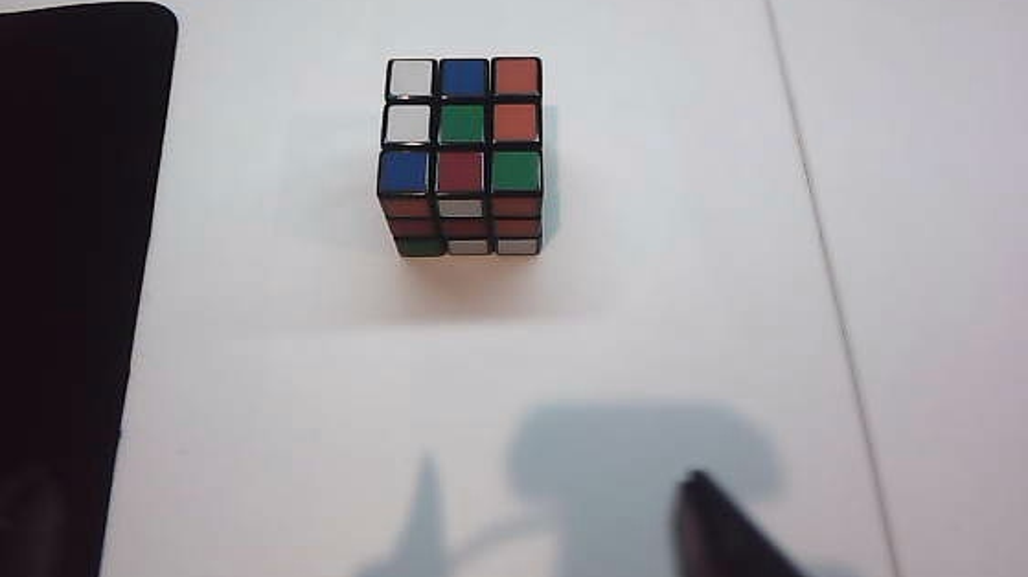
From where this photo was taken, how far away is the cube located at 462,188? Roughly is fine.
It's 11 in away.
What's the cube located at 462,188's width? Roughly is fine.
Something like 2 in.
